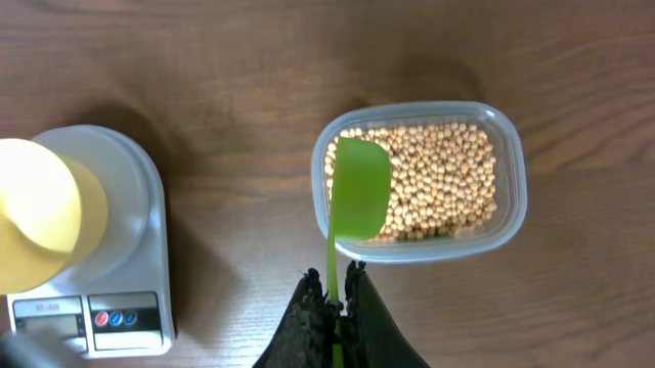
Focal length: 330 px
Work out how far the spot at pixel (201, 168) is from the camera's viewpoint.
A: 23.6 cm B: 16.7 cm C: 33.5 cm

C

The spot at pixel (592, 286) is how far from the camera?
A: 21.7 cm B: 31.5 cm

B

What's the camera depth reading for the spot at pixel (115, 143)?
A: 30.1 cm B: 16.1 cm

A

